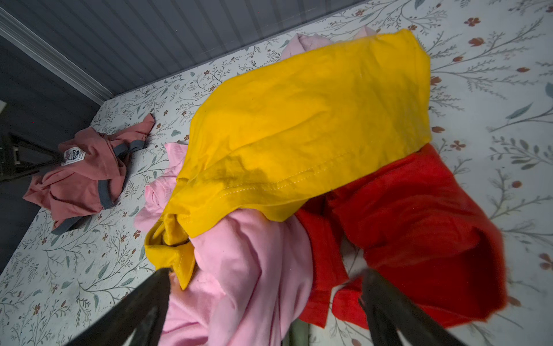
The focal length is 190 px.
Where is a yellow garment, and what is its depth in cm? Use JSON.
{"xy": [306, 123], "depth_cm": 16.2}
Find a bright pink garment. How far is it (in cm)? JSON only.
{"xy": [158, 190], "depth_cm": 33.3}
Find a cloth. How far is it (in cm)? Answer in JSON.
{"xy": [406, 214], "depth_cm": 13.4}
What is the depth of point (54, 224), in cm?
40.4
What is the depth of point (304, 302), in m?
0.163
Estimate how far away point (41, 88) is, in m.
0.606
